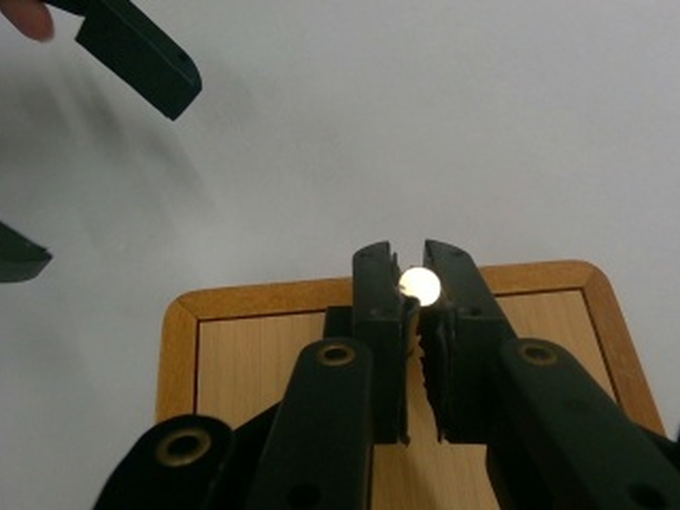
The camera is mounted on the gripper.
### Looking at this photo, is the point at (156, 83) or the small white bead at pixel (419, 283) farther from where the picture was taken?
The point at (156, 83)

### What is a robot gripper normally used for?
Grasping and moving objects.

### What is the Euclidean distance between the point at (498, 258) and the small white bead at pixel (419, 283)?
9.9 cm

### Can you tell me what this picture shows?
Dark gripper jaws hold a small, bright, round object above a wooden board with a rounded frame on a pale surface, with parts of another dark tool and a fingertip at the left.

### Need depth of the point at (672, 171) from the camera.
19.9 cm

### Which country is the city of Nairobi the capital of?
Nairobi is the capital of Kenya.

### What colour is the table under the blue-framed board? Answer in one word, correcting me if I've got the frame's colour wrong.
Brown-framed

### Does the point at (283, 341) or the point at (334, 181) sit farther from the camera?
The point at (334, 181)

